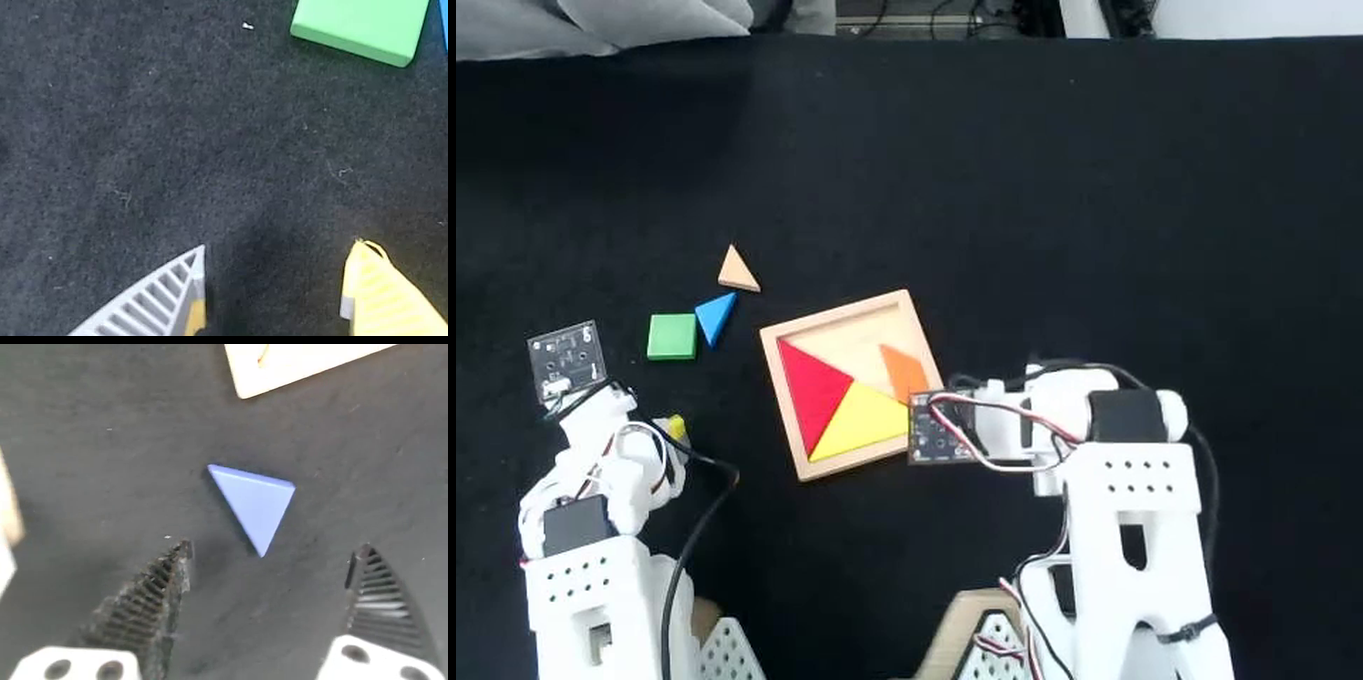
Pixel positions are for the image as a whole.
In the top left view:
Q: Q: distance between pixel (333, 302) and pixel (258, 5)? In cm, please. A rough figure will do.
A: 9
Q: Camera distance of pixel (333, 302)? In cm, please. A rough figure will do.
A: 14
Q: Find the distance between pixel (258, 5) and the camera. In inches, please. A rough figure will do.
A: 6
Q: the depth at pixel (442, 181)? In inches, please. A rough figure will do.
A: 6
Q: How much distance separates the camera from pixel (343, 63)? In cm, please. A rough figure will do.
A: 16
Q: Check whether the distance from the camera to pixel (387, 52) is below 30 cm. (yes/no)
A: Yes
